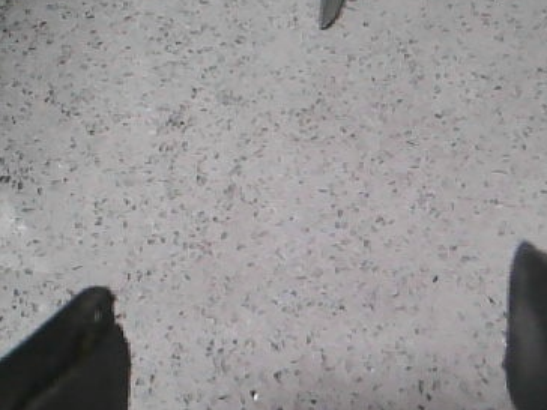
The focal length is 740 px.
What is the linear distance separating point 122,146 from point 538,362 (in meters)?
0.203

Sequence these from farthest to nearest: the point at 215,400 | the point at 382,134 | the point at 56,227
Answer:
the point at 382,134, the point at 56,227, the point at 215,400

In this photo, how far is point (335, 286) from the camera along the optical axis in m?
0.262

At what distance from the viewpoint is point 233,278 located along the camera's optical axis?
0.261m

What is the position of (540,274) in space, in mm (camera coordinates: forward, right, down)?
(112, 40, 10)

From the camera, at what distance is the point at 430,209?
0.905ft

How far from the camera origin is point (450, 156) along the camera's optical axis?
28.5cm

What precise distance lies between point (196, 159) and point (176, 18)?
67 millimetres

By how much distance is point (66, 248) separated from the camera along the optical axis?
0.262m

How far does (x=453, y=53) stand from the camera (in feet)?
1.006

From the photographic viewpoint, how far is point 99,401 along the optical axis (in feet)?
0.349

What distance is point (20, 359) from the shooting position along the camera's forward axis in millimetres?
93

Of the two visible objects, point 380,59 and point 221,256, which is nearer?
point 221,256

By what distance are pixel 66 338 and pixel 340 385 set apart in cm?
16.3

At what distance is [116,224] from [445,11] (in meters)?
0.167

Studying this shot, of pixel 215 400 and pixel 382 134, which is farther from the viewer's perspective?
pixel 382 134

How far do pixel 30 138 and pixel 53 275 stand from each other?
0.054 metres

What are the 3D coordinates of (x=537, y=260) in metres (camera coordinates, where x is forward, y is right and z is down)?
(0.112, 0.040, 0.008)

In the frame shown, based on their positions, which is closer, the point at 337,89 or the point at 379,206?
the point at 379,206

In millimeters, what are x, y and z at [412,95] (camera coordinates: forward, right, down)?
(296, 57, -44)

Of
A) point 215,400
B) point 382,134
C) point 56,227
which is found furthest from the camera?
point 382,134

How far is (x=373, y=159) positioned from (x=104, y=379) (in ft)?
0.627

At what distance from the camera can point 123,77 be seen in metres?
0.291
